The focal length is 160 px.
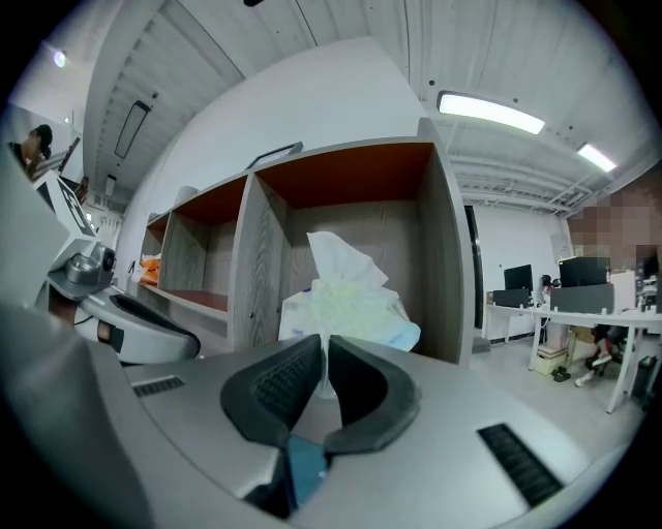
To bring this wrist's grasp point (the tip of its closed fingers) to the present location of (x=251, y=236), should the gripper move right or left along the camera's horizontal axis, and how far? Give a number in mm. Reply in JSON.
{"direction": "left", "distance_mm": 102}

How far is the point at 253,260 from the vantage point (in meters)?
0.209

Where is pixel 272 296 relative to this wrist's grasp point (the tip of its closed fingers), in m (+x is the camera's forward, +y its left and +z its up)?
(0.142, 0.088, -0.006)

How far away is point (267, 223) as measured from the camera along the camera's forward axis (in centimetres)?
23.7

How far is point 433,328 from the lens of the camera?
6.52 inches

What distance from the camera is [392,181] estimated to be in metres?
0.211

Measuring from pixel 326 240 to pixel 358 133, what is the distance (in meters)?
0.341

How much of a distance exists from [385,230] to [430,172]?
0.396 feet

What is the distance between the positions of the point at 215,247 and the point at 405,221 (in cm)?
47.8

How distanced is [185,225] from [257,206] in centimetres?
30.5

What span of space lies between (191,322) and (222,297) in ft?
0.763

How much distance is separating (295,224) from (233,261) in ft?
0.533

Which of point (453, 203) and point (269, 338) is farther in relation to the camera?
point (269, 338)

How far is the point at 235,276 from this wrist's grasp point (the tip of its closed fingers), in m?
0.135

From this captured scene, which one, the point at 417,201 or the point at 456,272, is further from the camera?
the point at 417,201

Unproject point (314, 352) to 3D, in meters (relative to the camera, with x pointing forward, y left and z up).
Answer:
(0.098, 0.010, -0.064)

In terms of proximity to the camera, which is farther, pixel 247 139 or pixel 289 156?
pixel 247 139

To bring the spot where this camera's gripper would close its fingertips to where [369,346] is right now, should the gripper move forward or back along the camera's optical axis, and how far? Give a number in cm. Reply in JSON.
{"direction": "back", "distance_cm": 1.8}

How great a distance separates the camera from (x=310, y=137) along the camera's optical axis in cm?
35.1

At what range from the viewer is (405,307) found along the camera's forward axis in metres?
0.229

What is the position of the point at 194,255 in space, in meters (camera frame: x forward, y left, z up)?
(0.360, 0.379, 0.013)

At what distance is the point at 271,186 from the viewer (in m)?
0.235

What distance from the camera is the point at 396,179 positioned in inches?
8.05

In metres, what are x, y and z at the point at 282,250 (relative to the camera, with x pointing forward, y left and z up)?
(0.281, 0.086, 0.018)

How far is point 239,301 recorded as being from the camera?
7.08 inches

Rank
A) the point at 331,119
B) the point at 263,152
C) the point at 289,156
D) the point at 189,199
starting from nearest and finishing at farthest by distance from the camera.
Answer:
the point at 289,156
the point at 189,199
the point at 331,119
the point at 263,152

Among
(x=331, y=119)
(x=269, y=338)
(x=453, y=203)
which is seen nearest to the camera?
(x=453, y=203)
